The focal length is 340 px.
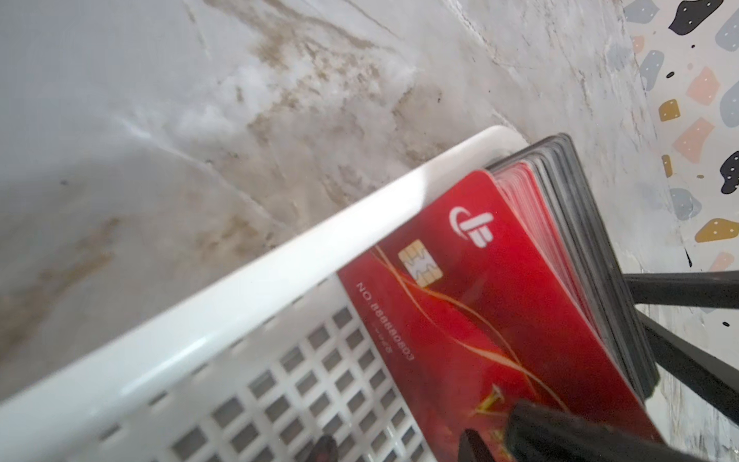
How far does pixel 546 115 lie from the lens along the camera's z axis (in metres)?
0.205

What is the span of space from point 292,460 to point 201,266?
0.050 m

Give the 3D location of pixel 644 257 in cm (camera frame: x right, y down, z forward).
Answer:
(22.1, 2.0, 25.9)

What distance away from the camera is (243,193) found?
0.313 feet

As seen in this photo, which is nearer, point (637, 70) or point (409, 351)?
point (409, 351)

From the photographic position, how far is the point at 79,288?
0.242ft

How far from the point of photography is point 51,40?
81 millimetres

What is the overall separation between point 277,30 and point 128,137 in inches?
2.08

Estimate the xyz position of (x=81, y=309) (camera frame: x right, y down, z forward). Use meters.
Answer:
(-0.057, 0.015, 0.073)

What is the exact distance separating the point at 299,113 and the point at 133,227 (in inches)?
2.10

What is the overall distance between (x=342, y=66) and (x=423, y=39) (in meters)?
0.049

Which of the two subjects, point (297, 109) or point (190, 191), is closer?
point (190, 191)

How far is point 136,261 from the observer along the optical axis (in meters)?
0.080

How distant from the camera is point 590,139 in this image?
0.238m

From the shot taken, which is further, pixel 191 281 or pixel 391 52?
pixel 391 52

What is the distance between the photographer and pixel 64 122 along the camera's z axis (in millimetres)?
79

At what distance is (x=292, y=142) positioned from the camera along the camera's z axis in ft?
0.351

